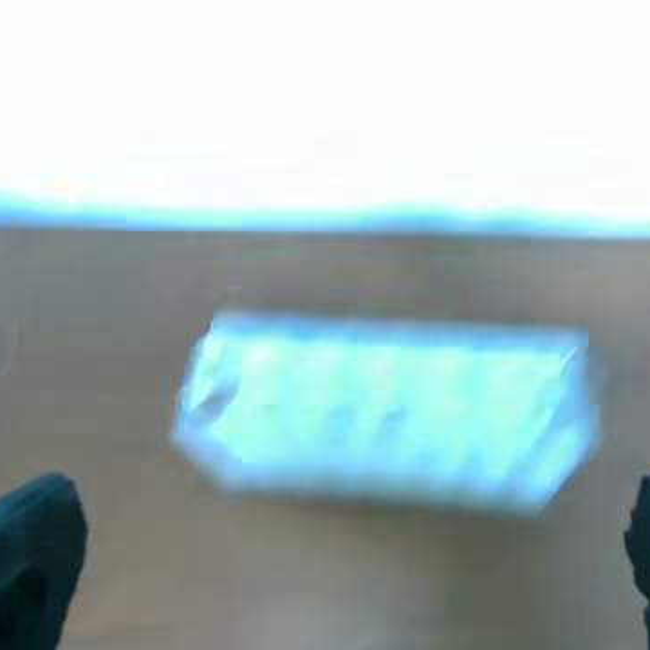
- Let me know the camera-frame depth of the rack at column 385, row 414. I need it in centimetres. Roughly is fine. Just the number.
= 26
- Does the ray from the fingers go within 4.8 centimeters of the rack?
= no
